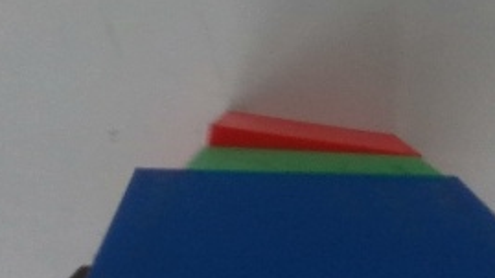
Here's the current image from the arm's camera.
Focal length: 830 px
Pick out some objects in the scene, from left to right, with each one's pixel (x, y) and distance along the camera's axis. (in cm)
- green block: [214, 159], 20.6 cm
- red block: [232, 129], 22.0 cm

